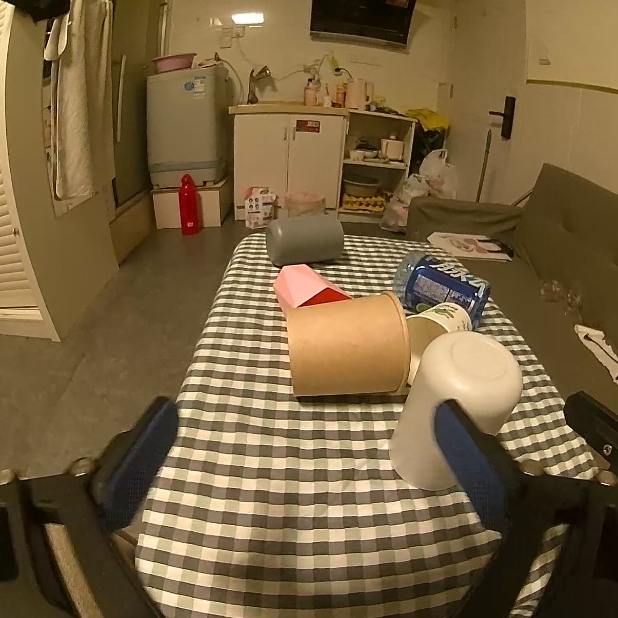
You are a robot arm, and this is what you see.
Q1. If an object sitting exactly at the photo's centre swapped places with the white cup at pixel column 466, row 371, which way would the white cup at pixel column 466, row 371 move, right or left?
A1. Left

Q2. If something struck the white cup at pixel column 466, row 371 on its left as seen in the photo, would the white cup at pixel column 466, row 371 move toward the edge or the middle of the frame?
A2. The edge

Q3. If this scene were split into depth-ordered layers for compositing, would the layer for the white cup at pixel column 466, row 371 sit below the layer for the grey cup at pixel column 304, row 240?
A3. No

